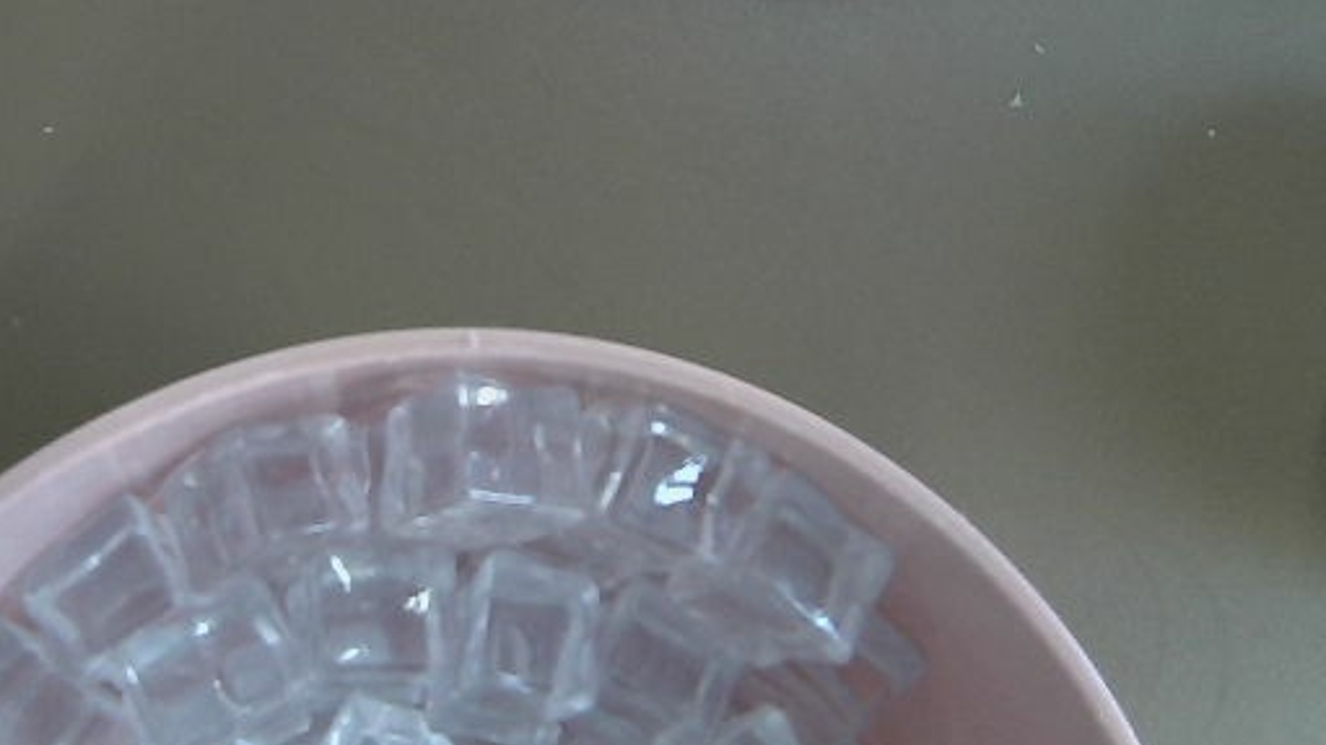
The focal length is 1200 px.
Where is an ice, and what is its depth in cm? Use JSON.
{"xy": [522, 676], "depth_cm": 18.8}
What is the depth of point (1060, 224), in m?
0.267
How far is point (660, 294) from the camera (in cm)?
25.7
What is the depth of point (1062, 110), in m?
0.270
